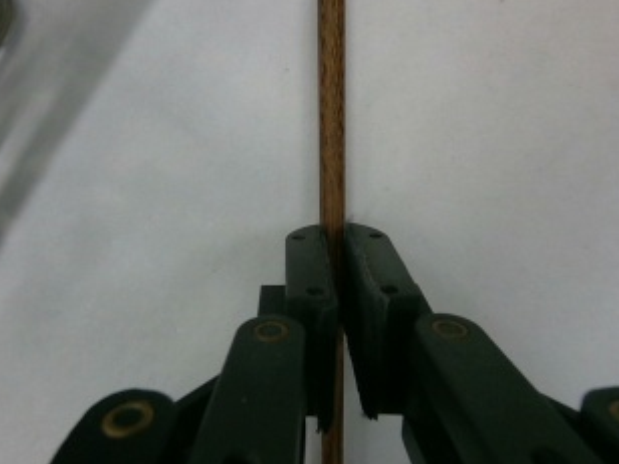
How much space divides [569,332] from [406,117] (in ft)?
0.23

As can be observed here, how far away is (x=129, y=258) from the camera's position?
11.1 centimetres

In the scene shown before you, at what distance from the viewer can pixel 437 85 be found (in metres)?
0.11

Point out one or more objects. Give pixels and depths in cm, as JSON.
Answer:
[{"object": "chopstick", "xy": [332, 111], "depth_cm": 10.9}]

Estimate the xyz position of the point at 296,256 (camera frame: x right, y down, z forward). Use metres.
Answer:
(-0.003, 0.005, 0.084)

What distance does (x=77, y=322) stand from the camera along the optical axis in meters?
0.11

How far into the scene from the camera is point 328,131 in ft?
0.36

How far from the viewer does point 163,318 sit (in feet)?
0.37

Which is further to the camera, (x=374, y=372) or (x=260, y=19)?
(x=260, y=19)

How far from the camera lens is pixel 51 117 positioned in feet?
0.36

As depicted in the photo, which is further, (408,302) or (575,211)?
(575,211)

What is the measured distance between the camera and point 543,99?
112 millimetres

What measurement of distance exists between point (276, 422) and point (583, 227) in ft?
0.33

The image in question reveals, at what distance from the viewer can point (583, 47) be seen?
11.1cm

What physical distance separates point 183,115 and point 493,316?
9.5 cm

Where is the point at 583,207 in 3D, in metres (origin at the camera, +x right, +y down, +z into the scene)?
(0.070, -0.006, 0.113)
